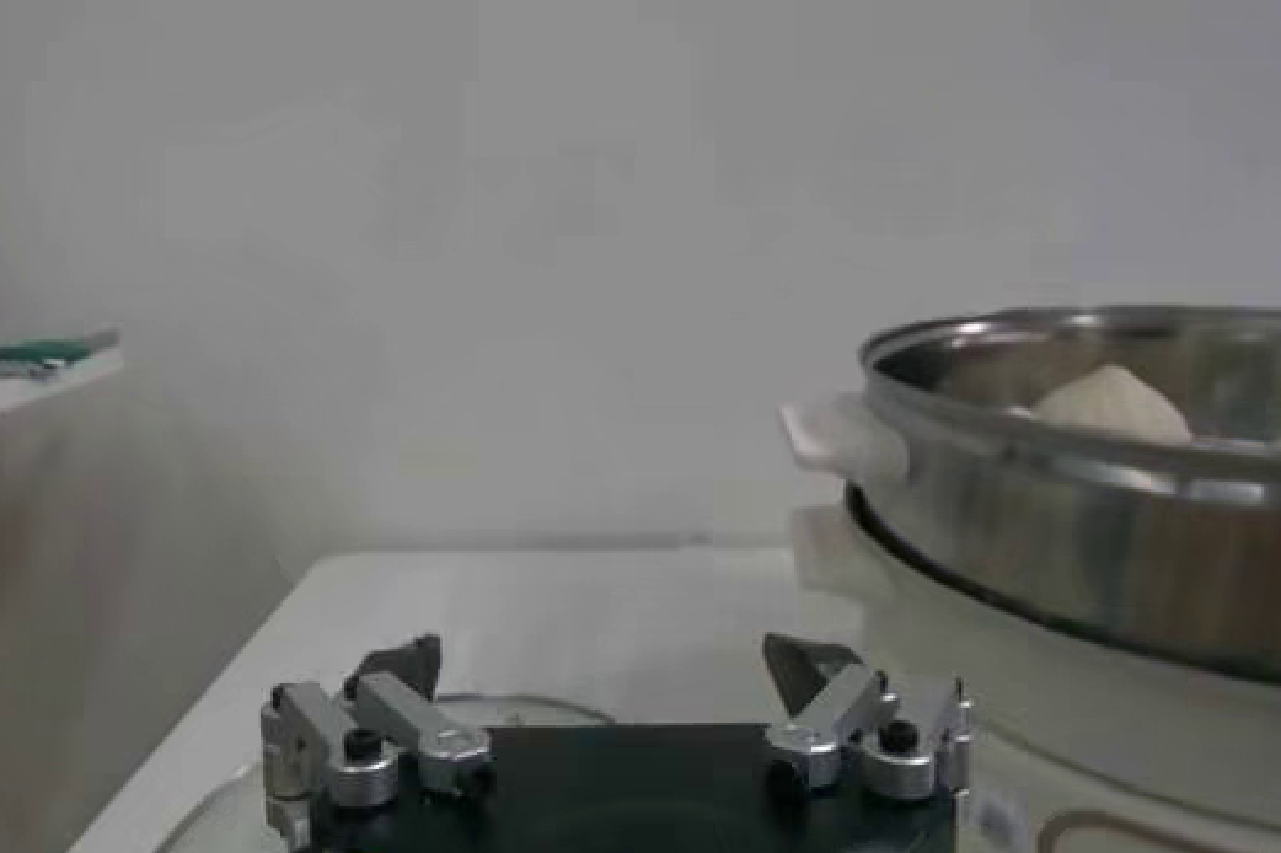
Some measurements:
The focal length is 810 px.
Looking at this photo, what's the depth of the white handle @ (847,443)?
34.0 centimeters
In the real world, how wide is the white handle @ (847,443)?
4.2 centimeters
